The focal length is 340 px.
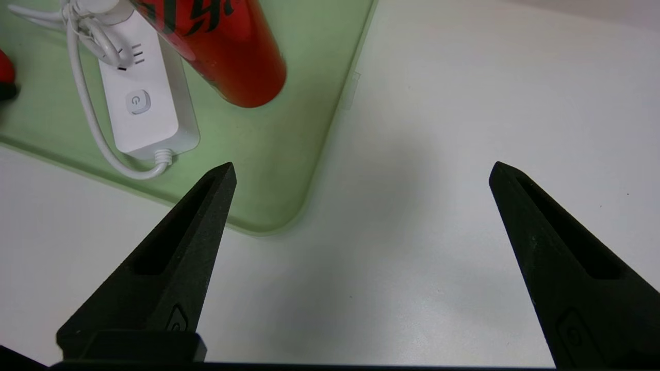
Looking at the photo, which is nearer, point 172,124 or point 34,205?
point 172,124

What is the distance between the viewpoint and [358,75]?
25.3 centimetres

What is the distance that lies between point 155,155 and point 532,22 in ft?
0.961

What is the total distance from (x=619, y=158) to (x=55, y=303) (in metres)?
0.420

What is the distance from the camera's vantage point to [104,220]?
25.8 cm

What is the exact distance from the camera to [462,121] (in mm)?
240

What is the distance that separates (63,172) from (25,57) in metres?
0.111

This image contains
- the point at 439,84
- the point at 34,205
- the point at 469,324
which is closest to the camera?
the point at 469,324

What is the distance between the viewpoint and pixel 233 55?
0.188 m

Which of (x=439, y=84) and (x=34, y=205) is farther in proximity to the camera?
(x=34, y=205)

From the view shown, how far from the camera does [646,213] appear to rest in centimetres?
21.8

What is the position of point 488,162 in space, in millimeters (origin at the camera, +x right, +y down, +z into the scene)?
(109, -18, 234)

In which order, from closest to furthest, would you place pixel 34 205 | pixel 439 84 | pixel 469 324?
pixel 469 324, pixel 439 84, pixel 34 205

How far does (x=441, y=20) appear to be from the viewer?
0.831 feet

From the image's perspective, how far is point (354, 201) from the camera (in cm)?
23.9

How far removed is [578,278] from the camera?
0.231ft

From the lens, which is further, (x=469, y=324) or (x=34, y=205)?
(x=34, y=205)

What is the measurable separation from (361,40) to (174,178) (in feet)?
0.581

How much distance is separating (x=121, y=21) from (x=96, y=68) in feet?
0.195

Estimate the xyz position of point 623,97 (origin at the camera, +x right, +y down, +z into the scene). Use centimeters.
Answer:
(20.2, -6.3, 23.1)

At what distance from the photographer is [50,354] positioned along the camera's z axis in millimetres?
246

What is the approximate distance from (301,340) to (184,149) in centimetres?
16.3

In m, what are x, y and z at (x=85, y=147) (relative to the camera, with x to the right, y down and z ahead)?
(-0.199, -0.033, 0.267)
